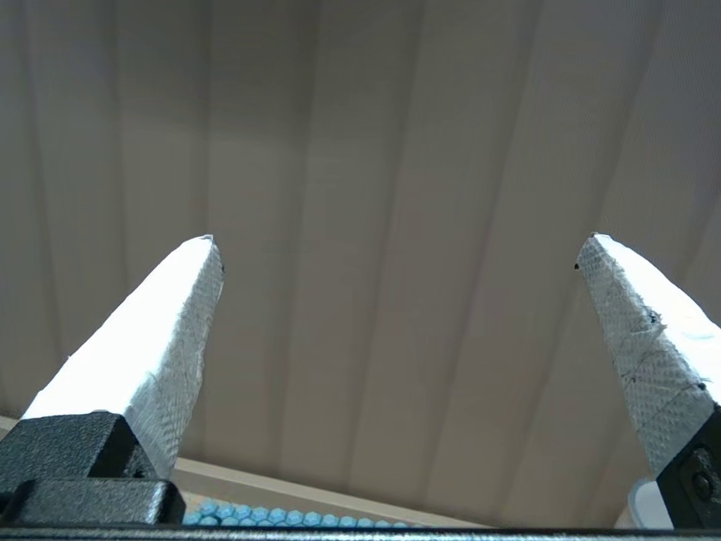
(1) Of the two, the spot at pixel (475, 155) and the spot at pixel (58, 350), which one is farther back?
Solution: spot at pixel (58, 350)
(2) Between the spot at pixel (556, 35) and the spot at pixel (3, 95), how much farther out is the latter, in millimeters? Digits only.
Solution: 75
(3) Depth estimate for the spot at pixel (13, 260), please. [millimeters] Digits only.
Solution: 463
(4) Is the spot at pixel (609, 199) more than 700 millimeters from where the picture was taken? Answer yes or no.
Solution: no
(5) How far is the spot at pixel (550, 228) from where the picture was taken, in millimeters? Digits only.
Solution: 375
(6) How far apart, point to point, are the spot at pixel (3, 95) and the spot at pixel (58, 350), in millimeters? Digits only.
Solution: 246
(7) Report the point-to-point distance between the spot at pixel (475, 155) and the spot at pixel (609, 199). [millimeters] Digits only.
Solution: 103
